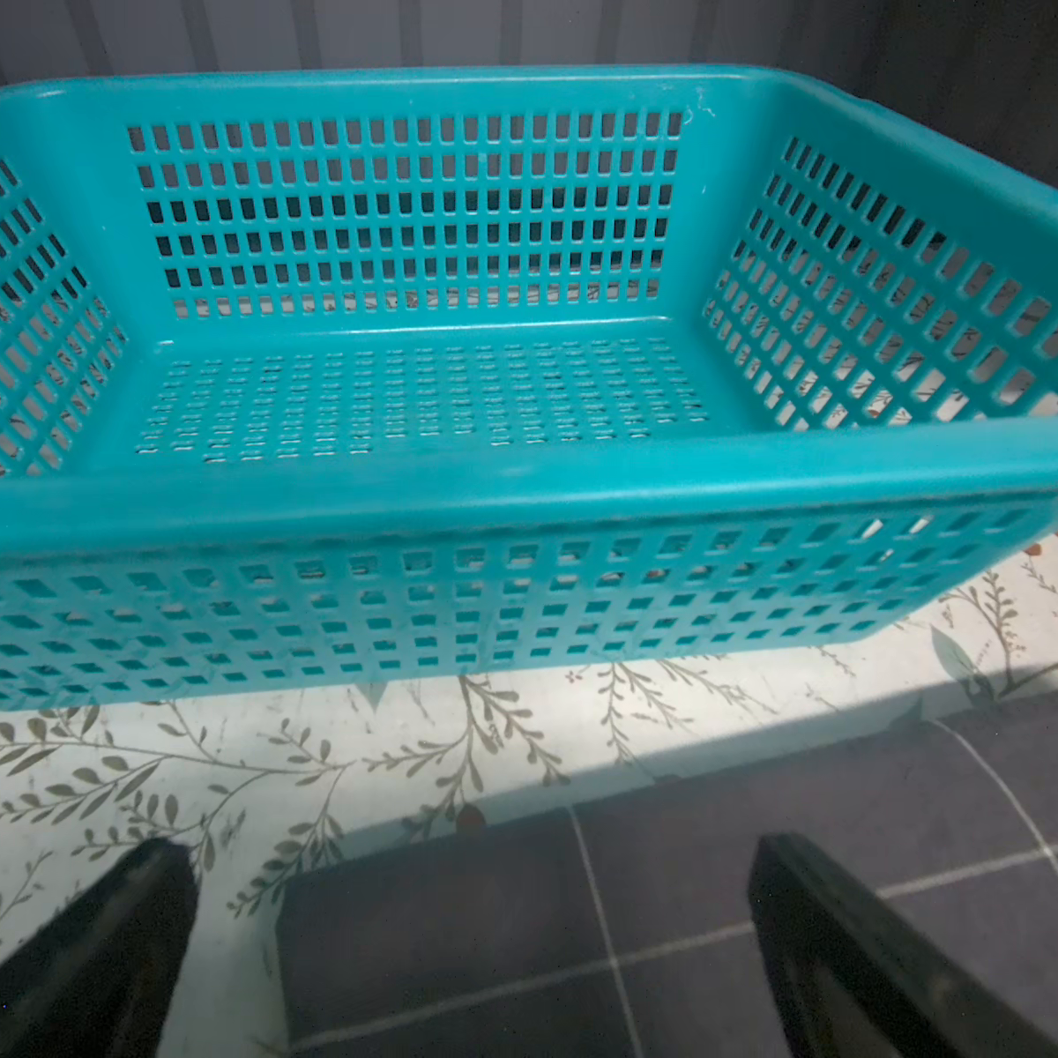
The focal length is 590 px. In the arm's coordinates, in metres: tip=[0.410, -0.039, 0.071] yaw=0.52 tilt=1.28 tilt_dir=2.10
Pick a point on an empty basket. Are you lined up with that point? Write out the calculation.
Empty basket: at (445, 512)
Where the gripper would land if lowered vertically: (469, 938)
Error right in the picture ≈ -0.001 m
Error up in the picture ≈ 0.028 m
Picture right, in the arm's axes = (cos(yaw), sin(yaw)) = (cos(0.52), sin(0.52)) = (0.868, 0.497)
Picture up, in the arm's axes = (-sin(yaw), cos(yaw)) = (-0.497, 0.868)
Move = error right × picture right + error up × picture up = -0.001 × (0.868, 0.497) + 0.028 × (-0.497, 0.868) = (-0.015, 0.024) m
Goal = tip + move = (0.410, -0.039) + (-0.015, 0.024) = (0.395, -0.015) m
Distance to move = √((-0.015)² + 0.024²) = 0.028 m
Lined up (within 0.02 m)? 0.028 ≥ 0.02, so no
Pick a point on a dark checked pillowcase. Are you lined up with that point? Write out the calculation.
Dark checked pillowcase: at (994, 825)
Where the gripper would land if lowered vertically: (469, 938)
Error right in the picture ≈ 0.120 m
Error up in the picture ≈ 0.020 m
Picture right, in the arm's axes = (cos(yaw), sin(yaw)) = (cos(0.52), sin(0.52)) = (0.868, 0.497)
Picture up, in the arm's axes = (-sin(yaw), cos(yaw)) = (-0.497, 0.868)
Move = error right × picture right + error up × picture up = 0.120 × (0.868, 0.497) + 0.020 × (-0.497, 0.868) = (0.094, 0.077) m
Goal = tip + move = (0.410, -0.039) + (0.094, 0.077) = (0.504, 0.038) m
Distance to move = √(0.094² + 0.077²) = 0.122 m
Lined up (within 0.02 m)? 0.122 ≥ 0.02, so no
